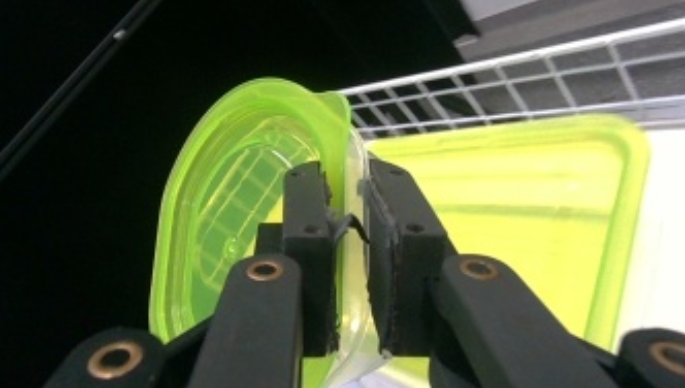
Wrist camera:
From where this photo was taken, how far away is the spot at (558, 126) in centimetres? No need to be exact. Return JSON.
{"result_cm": 18}
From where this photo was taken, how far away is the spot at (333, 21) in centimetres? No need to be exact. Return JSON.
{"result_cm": 138}
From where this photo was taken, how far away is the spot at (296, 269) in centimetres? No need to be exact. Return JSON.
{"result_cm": 7}
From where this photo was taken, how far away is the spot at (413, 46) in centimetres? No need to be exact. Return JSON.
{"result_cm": 141}
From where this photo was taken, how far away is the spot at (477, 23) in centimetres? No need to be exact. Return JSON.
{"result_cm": 183}
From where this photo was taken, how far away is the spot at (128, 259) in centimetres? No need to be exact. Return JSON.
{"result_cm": 108}
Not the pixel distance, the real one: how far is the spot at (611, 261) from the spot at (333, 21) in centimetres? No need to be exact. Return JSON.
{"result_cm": 136}
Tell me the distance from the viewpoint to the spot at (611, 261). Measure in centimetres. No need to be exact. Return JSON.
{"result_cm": 14}
